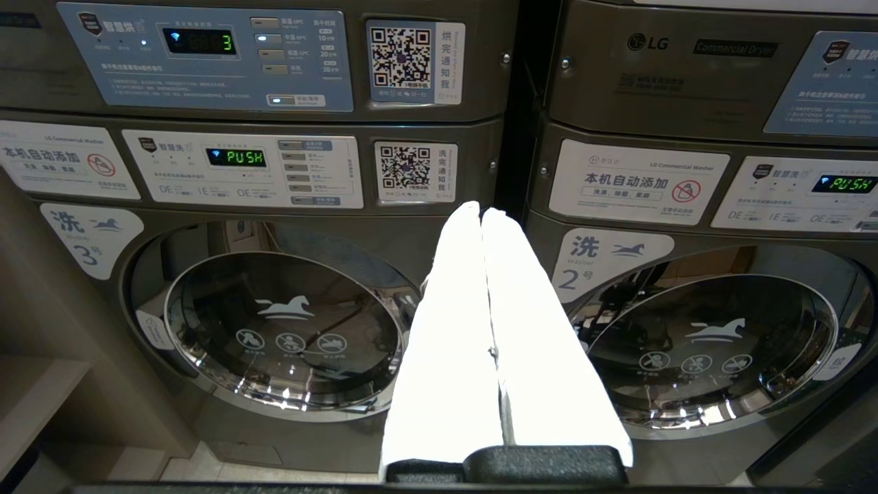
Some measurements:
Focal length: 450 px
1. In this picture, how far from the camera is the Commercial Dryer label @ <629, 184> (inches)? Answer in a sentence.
From the viewpoint of this photo, the Commercial Dryer label @ <629, 184> is 21.9 in away.
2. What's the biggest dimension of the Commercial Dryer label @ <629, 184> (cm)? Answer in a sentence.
At its longest, the Commercial Dryer label @ <629, 184> measures roughly 19.4 cm.
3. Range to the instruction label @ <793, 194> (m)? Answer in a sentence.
In camera coordinates, the instruction label @ <793, 194> has a depth of 0.544 m.
